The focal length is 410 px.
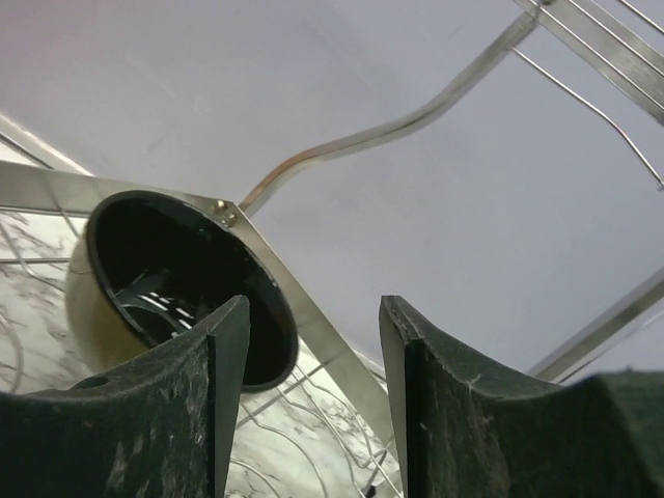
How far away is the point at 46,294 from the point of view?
0.248 meters

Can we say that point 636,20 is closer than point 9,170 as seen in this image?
No

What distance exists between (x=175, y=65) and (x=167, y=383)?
34.8cm

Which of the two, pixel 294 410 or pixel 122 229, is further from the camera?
pixel 294 410

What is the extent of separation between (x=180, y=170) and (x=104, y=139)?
0.227 ft

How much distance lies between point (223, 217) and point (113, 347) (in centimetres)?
22.7

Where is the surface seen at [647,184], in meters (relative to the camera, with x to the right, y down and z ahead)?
(0.389, -0.083, 0.499)

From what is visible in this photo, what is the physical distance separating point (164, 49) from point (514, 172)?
0.375 meters

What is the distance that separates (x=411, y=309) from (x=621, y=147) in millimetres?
484

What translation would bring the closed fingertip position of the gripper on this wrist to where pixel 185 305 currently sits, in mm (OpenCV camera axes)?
(-73, 11, 70)

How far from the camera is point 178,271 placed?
0.719 feet

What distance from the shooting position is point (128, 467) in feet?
0.198

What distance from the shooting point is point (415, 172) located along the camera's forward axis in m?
0.438

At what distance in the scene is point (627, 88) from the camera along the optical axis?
27.5 cm

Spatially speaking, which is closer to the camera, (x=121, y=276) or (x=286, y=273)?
(x=121, y=276)

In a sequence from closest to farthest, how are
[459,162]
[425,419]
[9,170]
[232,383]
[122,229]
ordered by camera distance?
[425,419]
[232,383]
[122,229]
[9,170]
[459,162]

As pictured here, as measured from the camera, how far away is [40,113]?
34.8cm

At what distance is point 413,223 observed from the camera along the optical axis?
46.8 centimetres

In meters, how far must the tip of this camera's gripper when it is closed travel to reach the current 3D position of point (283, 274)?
0.205

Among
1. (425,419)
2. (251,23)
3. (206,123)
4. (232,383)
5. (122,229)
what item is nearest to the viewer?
(425,419)

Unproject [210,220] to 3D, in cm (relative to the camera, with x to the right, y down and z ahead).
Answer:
(-6.8, -1.7, 22.4)

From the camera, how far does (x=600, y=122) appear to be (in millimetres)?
448

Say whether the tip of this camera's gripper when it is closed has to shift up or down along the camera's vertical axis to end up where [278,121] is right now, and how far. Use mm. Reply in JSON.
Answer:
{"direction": "up", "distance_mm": 141}

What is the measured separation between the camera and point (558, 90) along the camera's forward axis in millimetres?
422

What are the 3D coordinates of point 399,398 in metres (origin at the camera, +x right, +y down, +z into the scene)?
(0.018, 0.040, 0.109)

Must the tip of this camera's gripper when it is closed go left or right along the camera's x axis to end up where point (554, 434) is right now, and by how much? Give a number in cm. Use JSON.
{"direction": "right", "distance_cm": 3.0}

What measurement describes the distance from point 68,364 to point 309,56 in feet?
0.995
